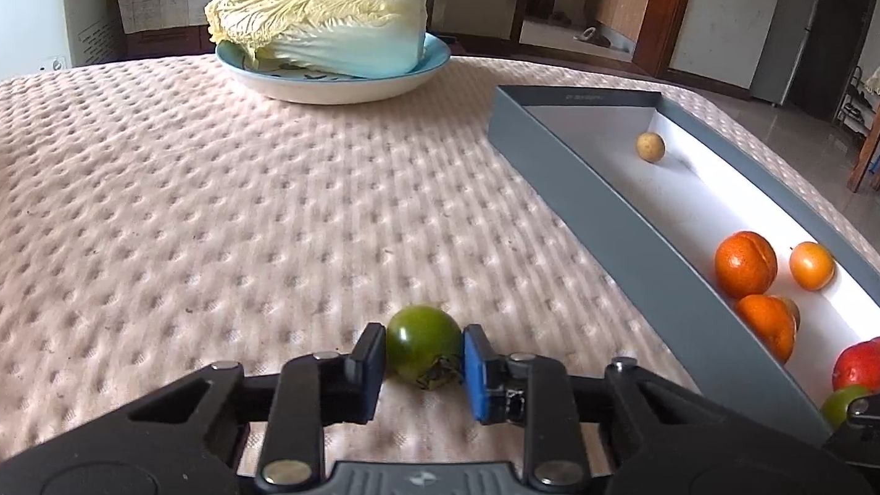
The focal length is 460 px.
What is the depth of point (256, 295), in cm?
18.7
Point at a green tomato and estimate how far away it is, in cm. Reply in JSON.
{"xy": [424, 343], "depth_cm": 14.2}
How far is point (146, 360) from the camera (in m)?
0.151
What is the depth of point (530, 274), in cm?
21.8
